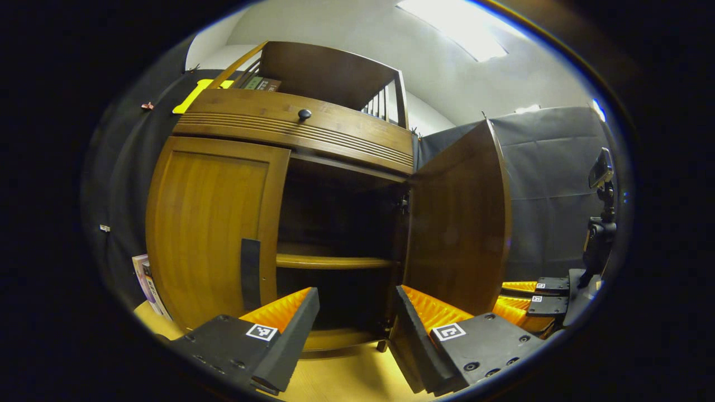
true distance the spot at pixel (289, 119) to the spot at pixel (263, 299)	401 millimetres
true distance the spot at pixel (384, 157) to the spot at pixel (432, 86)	1939 millimetres
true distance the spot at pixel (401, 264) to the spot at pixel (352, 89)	825 millimetres
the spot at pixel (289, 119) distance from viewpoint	308 millimetres
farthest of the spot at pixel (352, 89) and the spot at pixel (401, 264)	the spot at pixel (352, 89)
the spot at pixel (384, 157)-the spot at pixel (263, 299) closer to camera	the spot at pixel (263, 299)
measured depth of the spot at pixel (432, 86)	1472 millimetres
